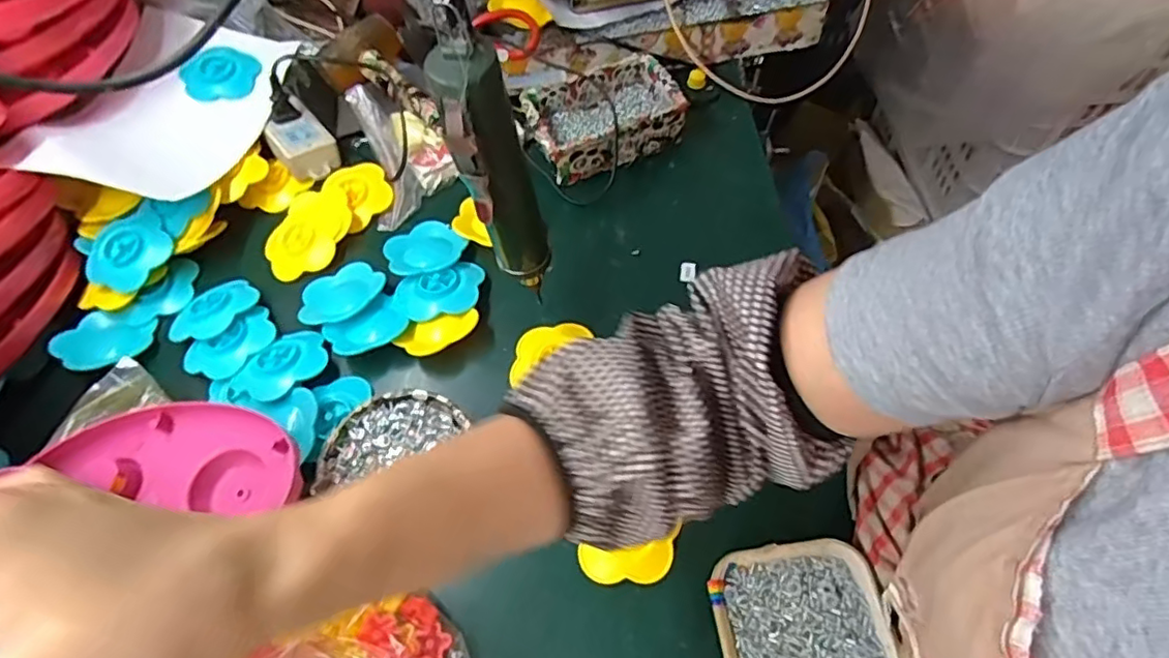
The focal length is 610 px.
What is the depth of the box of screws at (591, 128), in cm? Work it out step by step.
Endpoints: (535, 142), (680, 88)
Physical size ≈ 16.0 cm
Size in pixels = √((680 − 535)² + (142 − 88)²) = 155 px
Distance = focal length × physical size / size in pixels = 610 × 16.0 / 155 = 63.0 cm
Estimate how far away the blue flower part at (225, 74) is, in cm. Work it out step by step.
Endpoints: (178, 76), (262, 69)
Physical size ≈ 9.1 cm
Size in pixels = √((262 − 178)² + (76 − 69)²) = 84 px
Distance = focal length × physical size / size in pixels = 610 × 9.1 / 84 = 66.1 cm
